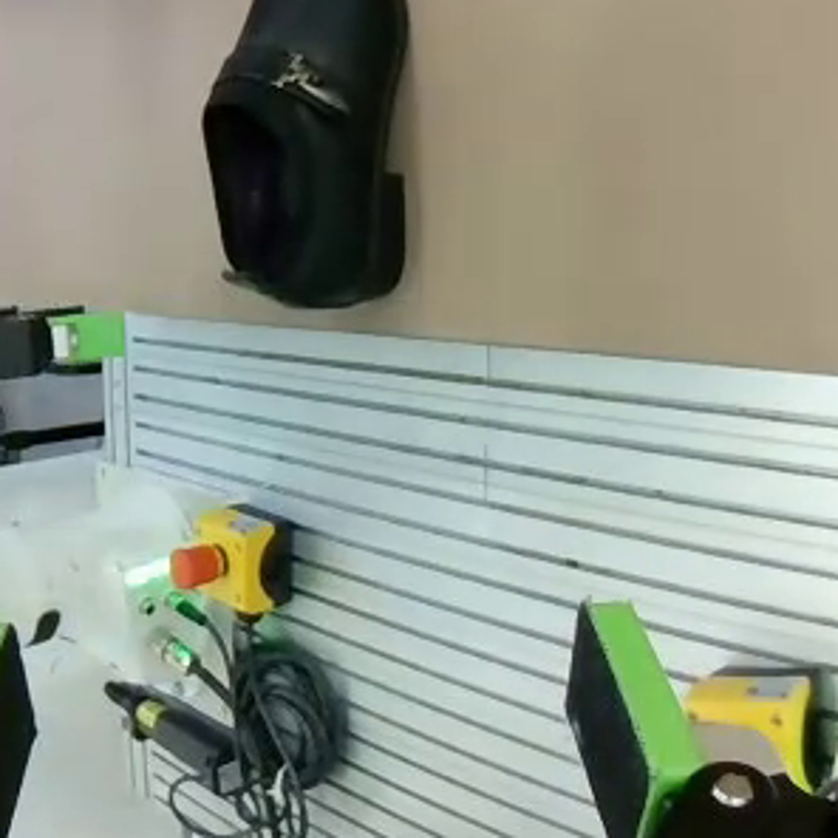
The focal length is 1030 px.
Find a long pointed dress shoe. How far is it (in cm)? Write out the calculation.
Location: (304, 94)
Edges: (216, 82), (398, 84)
Apparent size = sqrt((398 - 216)^2 + (84 - 82)^2) = 182 px
Actual size: about 10.1 cm
Distance = focal length * actual size / apparent size = 1030 * 10.1 / 182 = 57.2 cm
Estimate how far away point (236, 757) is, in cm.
96.1
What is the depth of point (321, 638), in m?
0.898
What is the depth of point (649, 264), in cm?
47.7
